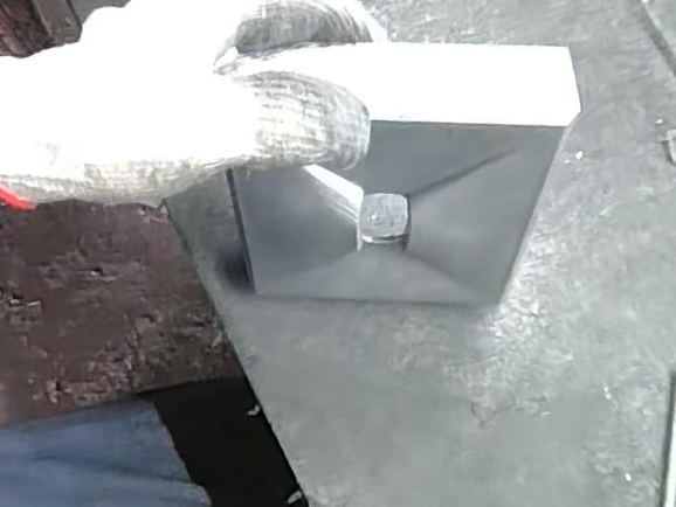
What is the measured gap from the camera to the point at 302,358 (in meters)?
0.339

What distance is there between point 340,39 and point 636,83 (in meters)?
0.221

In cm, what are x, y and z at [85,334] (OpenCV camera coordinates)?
(-41.9, 13.5, 109.0)

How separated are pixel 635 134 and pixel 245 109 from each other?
0.254 m

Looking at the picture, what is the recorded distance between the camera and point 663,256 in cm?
35.1

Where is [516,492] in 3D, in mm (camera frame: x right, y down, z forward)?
(86, 116, 317)

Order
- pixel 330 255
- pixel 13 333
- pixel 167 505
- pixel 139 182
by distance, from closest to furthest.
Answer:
pixel 139 182 → pixel 330 255 → pixel 167 505 → pixel 13 333

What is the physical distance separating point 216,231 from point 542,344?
0.182 m

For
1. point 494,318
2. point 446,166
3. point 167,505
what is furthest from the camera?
point 167,505

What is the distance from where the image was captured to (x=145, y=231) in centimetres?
113.6

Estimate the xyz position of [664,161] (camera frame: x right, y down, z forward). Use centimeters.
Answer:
(18.3, -5.1, 36.7)

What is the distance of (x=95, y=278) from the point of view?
1123 millimetres

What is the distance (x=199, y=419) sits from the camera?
0.476 meters

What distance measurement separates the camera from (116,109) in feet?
0.747

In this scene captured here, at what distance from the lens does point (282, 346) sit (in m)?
0.341

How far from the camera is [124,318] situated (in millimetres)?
1099

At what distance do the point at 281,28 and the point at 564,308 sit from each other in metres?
0.205

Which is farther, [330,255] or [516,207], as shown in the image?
[330,255]

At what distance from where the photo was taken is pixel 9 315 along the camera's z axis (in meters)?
1.094

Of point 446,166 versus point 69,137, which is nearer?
point 69,137

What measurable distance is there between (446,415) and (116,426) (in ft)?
0.781

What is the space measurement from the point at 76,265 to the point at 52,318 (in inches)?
3.82

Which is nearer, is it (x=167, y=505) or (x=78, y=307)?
(x=167, y=505)
